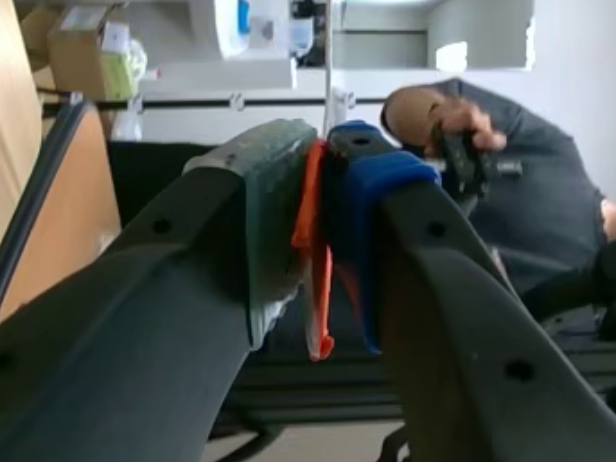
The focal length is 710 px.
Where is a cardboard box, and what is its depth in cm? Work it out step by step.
Position in the image: (87, 44)
Edge pixels: (48, 59), (127, 49)
Size in pixels = sqrt((127 - 48)^2 + (59 - 49)^2) = 80 px
Physical size: about 21.2 cm
Depth = focal length * physical size / size in pixels = 710 * 21.2 / 80 = 188.2 cm
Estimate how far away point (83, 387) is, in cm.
6.3
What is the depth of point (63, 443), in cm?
6.0
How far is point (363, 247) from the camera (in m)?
0.100
